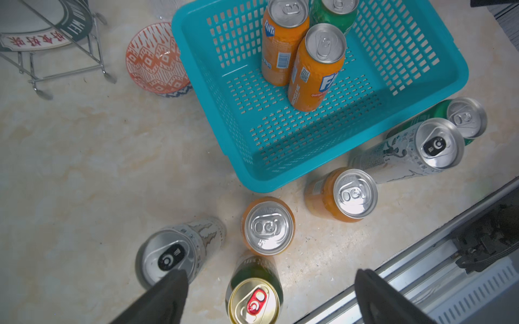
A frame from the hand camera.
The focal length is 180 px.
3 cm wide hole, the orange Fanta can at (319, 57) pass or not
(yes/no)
No.
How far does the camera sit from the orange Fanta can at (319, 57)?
About 23.0 cm.
